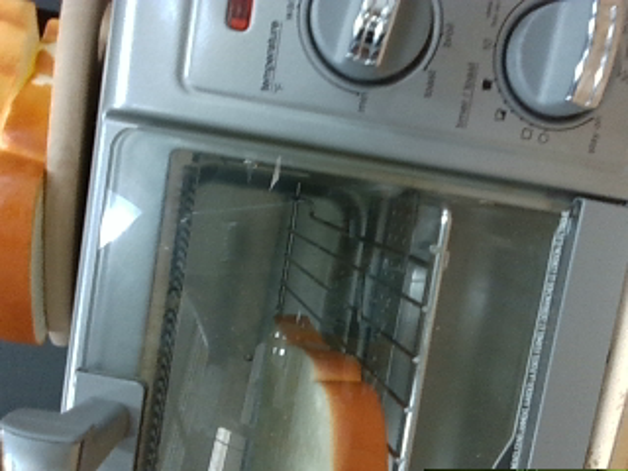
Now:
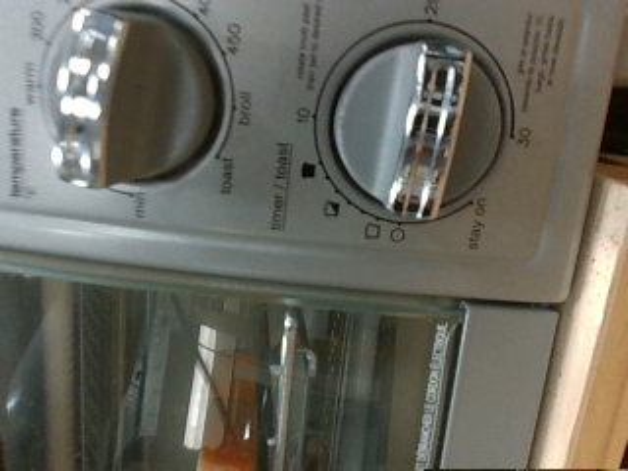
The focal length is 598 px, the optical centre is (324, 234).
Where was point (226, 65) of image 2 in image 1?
[439, 3]
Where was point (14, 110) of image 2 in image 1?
[275, 23]
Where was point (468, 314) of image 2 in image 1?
[583, 205]
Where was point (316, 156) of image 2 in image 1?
[493, 74]
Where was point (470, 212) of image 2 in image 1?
[590, 126]
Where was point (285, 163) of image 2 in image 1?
[471, 78]
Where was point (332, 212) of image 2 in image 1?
[500, 117]
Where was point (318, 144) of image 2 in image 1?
[496, 66]
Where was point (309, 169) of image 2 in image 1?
[487, 84]
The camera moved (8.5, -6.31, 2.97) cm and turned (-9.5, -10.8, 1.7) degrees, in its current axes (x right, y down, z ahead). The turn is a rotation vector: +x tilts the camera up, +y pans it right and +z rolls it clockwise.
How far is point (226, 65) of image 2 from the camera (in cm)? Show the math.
In image 1: (439, 3)
Lens distortion: small
Without the rotation = (439, 3) rotated by (9.5, 10.8, -1.7) degrees = (568, -144)
Parallax in x = 568 - 226 = 342 px
Pixels from centre = 568 - 324 = 244 px
Depth = (focal length · move right - pixels from centre · move ahead) / parallax = (598 · 8.5 - 244 · 2.97) / 342 = (5083 - 724.68) / 342 = 4358.32 / 342 = 12.7 cm
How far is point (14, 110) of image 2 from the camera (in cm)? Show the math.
In image 1: (275, 23)
Lens distortion: small
Without the rotation = (275, 23) rotated by (9.5, 10.8, -1.7) degrees = (381, -97)
Parallax in x = 381 - 14 = 367 px
Pixels from centre = 381 - 324 = 57 px
Depth = (focal length · move right - pixels from centre · move ahead) / parallax = (598 · 8.5 - 57 · 2.97) / 367 = (5083 - 169.29) / 367 = 4913.71 / 367 = 13.4 cm
